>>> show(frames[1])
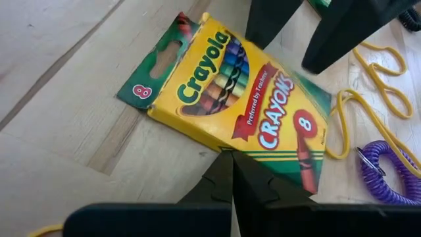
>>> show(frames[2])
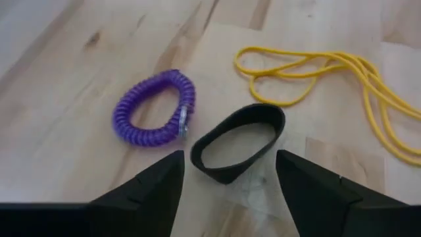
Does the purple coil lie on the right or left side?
Left
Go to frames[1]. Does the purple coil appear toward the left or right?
Right
